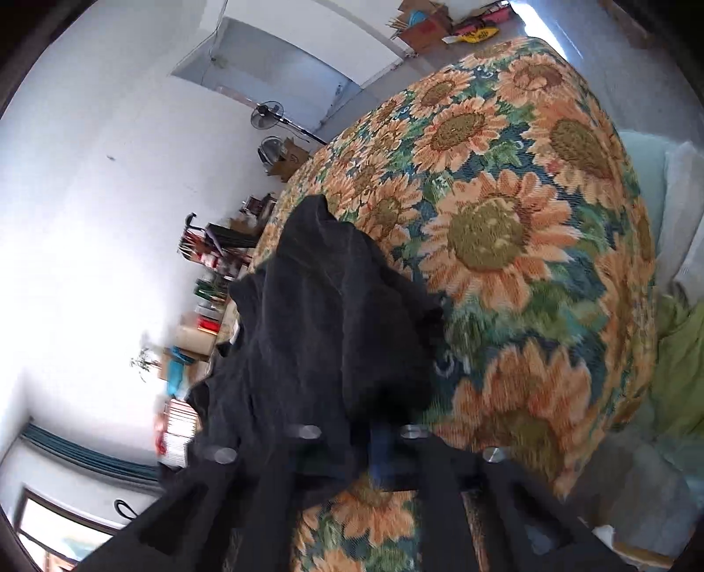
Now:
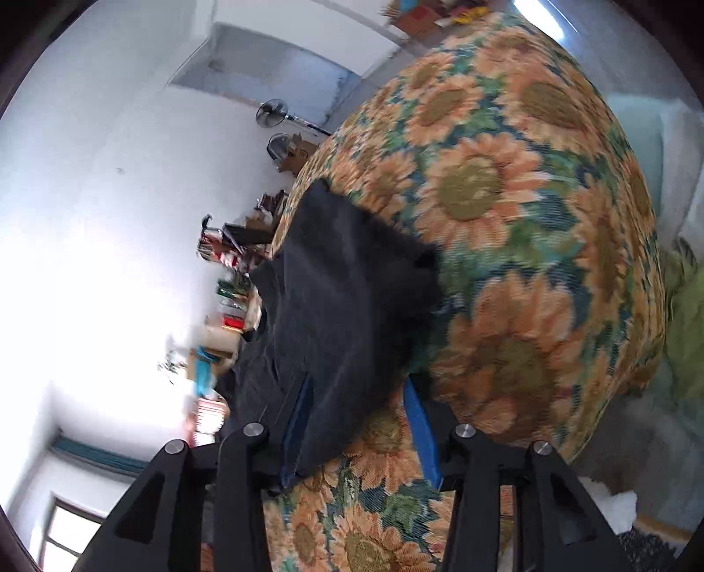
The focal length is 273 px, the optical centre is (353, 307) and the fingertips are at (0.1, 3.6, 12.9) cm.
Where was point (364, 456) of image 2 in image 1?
[347, 504]
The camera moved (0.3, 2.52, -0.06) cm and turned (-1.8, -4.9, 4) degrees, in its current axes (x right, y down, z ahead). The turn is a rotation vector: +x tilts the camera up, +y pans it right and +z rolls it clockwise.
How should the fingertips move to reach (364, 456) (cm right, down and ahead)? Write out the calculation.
In image 1: (347, 504)
Lens distortion: too large to triangulate
Estimated depth ≈ 14.6 cm
Right of the camera ≈ 0.7 cm
Down from the camera ≈ 9.0 cm
From the fingertips = (right, down, depth) - fingertips = (0.7, 9.0, 14.6) - (0.1, 3.6, 12.9) = (0.6, 5.4, 1.7) cm
Between the fingers? no
